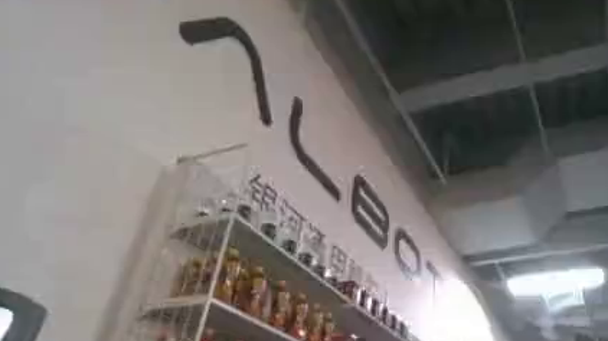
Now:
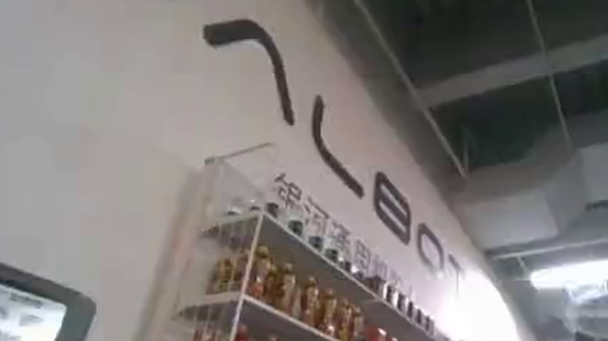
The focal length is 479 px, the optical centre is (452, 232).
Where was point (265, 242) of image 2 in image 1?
[236, 245]
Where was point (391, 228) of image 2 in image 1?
[368, 231]
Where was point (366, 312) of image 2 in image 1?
[338, 317]
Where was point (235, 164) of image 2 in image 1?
[208, 165]
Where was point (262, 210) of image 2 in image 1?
[234, 212]
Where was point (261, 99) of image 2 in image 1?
[238, 99]
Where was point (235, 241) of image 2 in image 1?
[204, 242]
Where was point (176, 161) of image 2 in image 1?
[146, 160]
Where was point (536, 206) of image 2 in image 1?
[515, 213]
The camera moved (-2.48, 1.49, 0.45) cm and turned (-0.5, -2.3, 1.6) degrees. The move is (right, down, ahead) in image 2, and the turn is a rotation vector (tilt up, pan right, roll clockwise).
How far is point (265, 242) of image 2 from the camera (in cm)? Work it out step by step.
Match in image 1: (236, 245)
Lens distortion: small
Without the rotation = (236, 245) rotated by (0.5, 2.3, -1.6) degrees = (259, 246)
Shift in x = 259 - 265 = -6 px, too small to triangulate
Depth by eye ~ 187.1 cm
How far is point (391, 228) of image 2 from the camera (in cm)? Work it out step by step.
Match in image 1: (368, 231)
Lens distortion: small
Without the rotation = (368, 231) rotated by (0.5, 2.3, -1.6) degrees = (388, 229)
Shift in x = 388 - 391 = -3 px, too small to triangulate
Depth by eye ~ 354.8 cm
